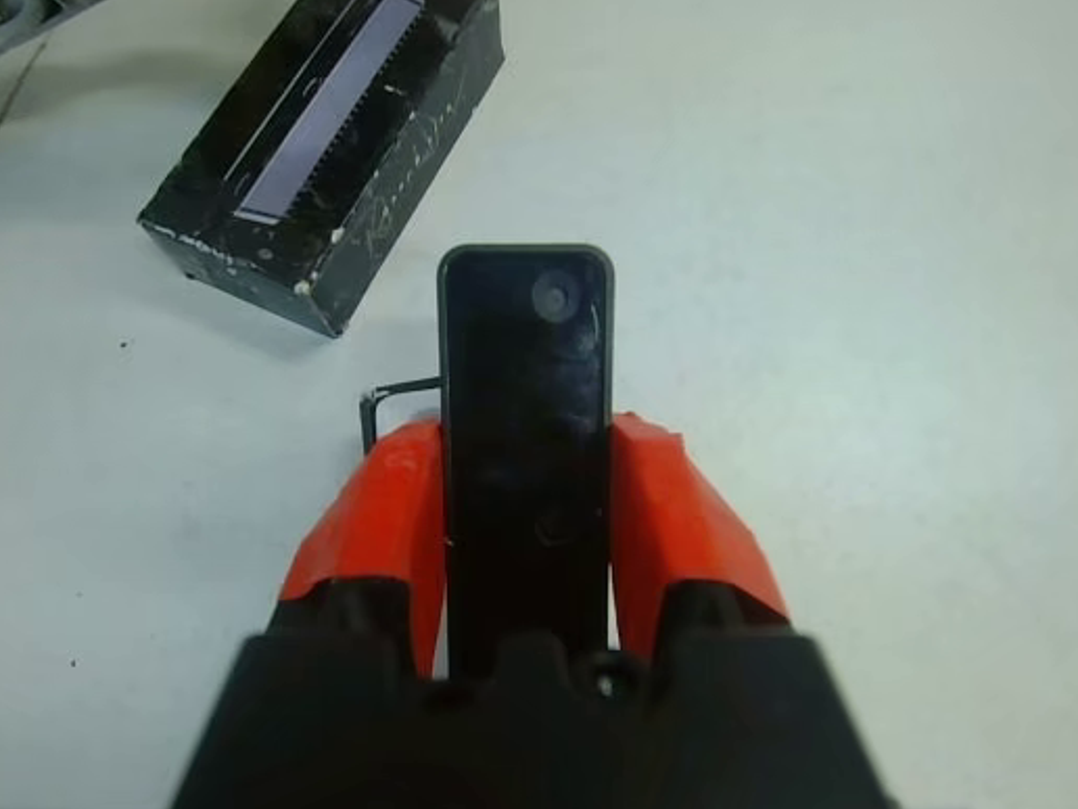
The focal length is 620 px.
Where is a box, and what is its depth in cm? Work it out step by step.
Position in the image: (303, 176)
Opposite edges: (245, 72), (429, 182)
Size in pixels = sqrt((429 - 245)**2 + (182 - 72)**2) = 214 px
True size ~ 6.0 cm
Distance from the camera = focal length * true size / size in pixels = 620 * 6.0 / 214 = 17.4 cm
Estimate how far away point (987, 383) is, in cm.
17.5
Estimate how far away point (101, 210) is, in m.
0.199
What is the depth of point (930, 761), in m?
0.149
